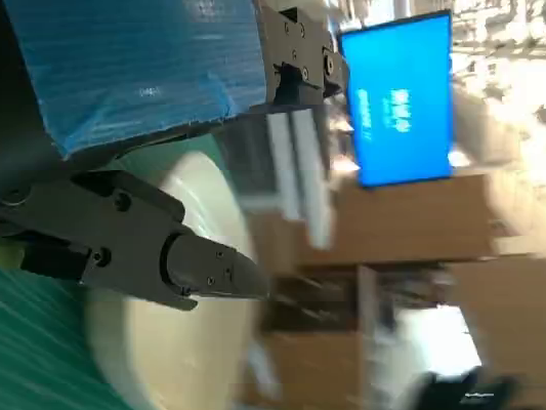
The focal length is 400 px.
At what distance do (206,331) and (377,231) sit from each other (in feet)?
11.598

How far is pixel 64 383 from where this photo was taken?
260mm

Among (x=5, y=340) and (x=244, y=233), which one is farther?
(x=244, y=233)

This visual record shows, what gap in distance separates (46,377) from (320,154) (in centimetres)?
130.1

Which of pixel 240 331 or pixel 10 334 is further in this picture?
pixel 240 331

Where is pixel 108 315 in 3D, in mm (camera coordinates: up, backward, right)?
(-71, -260, -107)

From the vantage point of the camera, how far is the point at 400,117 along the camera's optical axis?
145.6 cm

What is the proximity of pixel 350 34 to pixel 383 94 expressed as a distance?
0.239m

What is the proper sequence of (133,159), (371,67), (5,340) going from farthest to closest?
(371,67), (133,159), (5,340)

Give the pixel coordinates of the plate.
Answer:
(183, 316)

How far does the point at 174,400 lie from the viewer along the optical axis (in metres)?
0.373

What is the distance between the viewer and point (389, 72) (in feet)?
4.550

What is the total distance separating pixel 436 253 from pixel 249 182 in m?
2.530

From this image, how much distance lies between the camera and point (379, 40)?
1.343 metres

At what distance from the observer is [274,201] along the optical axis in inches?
67.10

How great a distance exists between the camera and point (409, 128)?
4.822 ft

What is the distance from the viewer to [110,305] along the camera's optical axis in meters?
0.261

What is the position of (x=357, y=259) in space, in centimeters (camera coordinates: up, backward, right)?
(-51.5, -376.1, 78.9)
